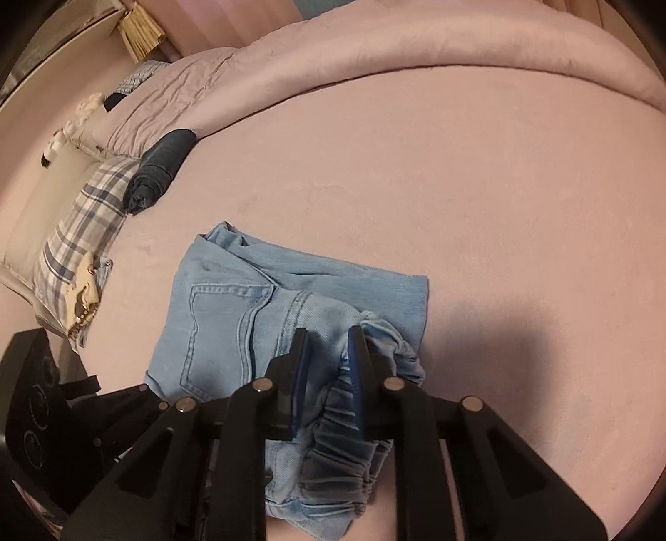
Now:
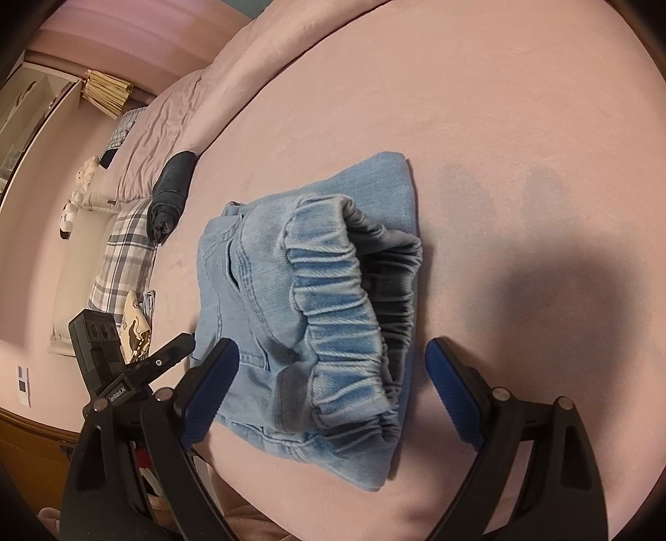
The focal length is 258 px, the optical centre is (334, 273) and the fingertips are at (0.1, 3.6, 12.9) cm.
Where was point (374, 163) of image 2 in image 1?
[402, 286]
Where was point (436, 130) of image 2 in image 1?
[465, 258]
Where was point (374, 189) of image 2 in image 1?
[394, 308]
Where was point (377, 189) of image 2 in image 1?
[396, 309]
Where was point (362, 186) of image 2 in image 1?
[384, 300]
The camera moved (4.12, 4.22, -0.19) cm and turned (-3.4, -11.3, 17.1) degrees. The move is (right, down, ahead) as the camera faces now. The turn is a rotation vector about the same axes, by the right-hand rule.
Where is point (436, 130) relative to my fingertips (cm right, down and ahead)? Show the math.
Match in image 1: (465, 258)
Lens distortion: significant, but it mostly cancels in the depth
With the camera's turn undone = (465, 258) rotated by (3.4, 11.3, -17.1) degrees = (523, 188)
Shift in x = 523 - 436 = 87 px
Pixels from centre = 523 - 334 = 189 px
Depth = (focal length × move right - pixels from centre × move ahead) / shift = (258 × 4.12 - 189 × (-0.19)) / 87 = (1062.96 - (-35.91)) / 87 = 1098.87 / 87 = 12.6 cm
Right of the camera ≈ 6.0 cm
Down from the camera ≈ -8.4 cm
From the fingertips = (right, down, depth) - fingertips = (6.0, -8.4, 12.6) - (0.1, 3.6, 12.9) = (5.9, -12.0, -0.3) cm
If I closed now, would that point be between the fingertips? no
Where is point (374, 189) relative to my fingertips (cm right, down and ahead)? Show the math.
Match in image 1: (394, 308)
Lens distortion: small
With the camera's turn undone = (394, 308) rotated by (3.4, 11.3, -17.1) degrees = (456, 266)
Shift in x = 456 - 374 = 82 px
Pixels from centre = 456 - 334 = 122 px
Depth = (focal length × move right - pixels from centre × move ahead) / shift = (258 × 4.12 - 122 × (-0.19)) / 82 = (1062.96 - (-23.18)) / 82 = 1086.14 / 82 = 13.2 cm
Right of the camera ≈ 2.2 cm
Down from the camera ≈ -4.5 cm
From the fingertips = (right, down, depth) - fingertips = (2.2, -4.5, 13.2) - (0.1, 3.6, 12.9) = (2.1, -8.1, 0.3) cm
If I closed now, would that point be between the fingertips? no
